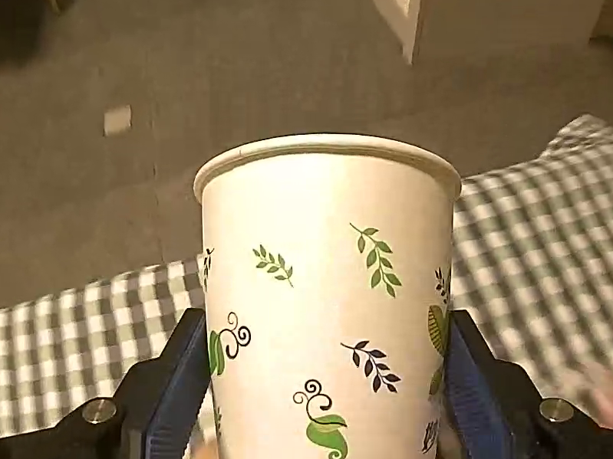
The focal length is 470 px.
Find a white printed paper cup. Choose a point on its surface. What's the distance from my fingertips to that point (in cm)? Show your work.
Where the fingertips would meet: pixel (324, 323), depth ≈ 13.1 cm
White printed paper cup: pixel (324, 233), depth ≈ 8.9 cm
Forward = object depth − fingertip depth = 8.9 − 13.1 = -4.2 cm
Right of the fingertips ≈ 0.0 cm
Down from the fingertips ≈ -2.8 cm
Distance = √(forward² + right² + down²) = √((-4.2)² + 0.0² + (-2.8)²) = 5.0 cm
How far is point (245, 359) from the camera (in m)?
0.087
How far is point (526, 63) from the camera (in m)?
1.163
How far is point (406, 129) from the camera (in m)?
1.019
